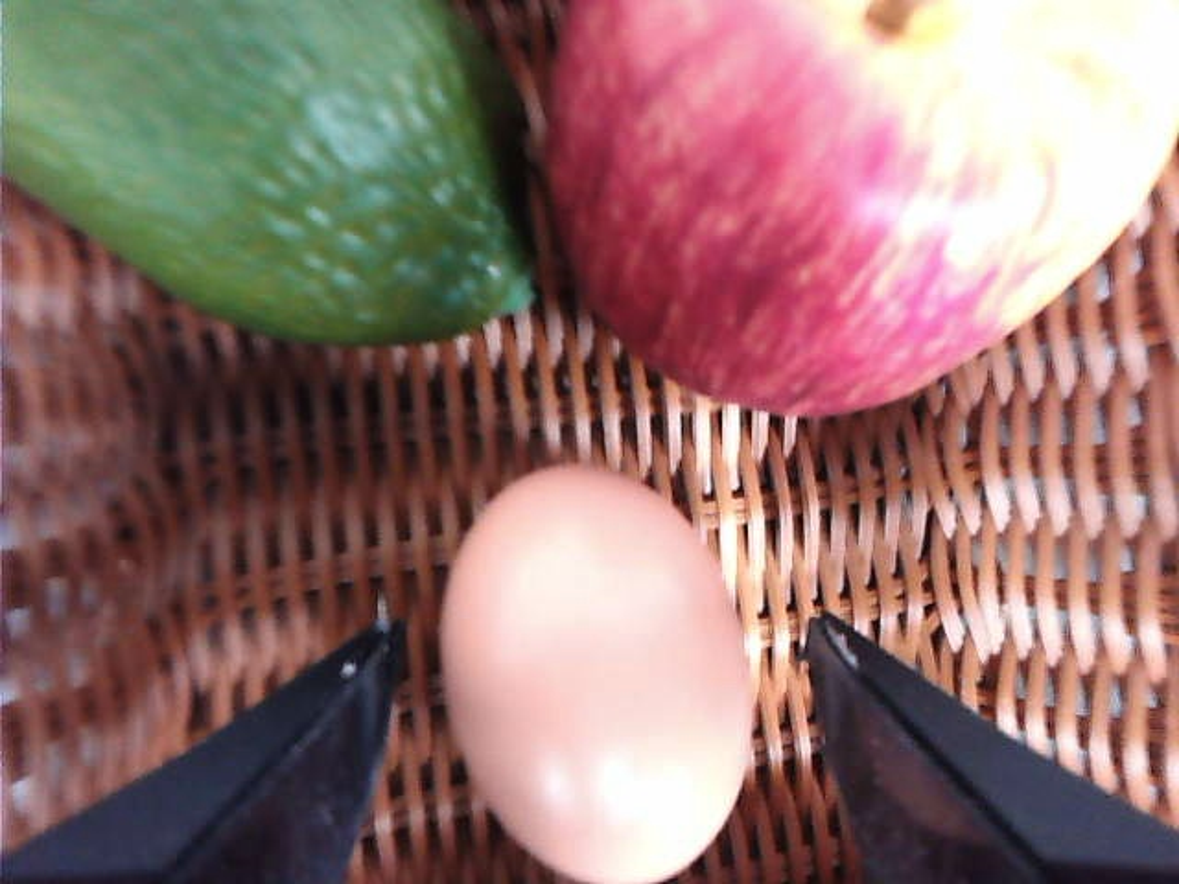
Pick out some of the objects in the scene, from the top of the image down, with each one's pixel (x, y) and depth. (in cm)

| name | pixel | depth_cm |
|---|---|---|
| green avocado | [306, 170] | 9.0 |
| red apple | [815, 207] | 7.7 |
| brown wicker basket | [198, 511] | 13.5 |
| brown egg | [595, 671] | 10.7 |

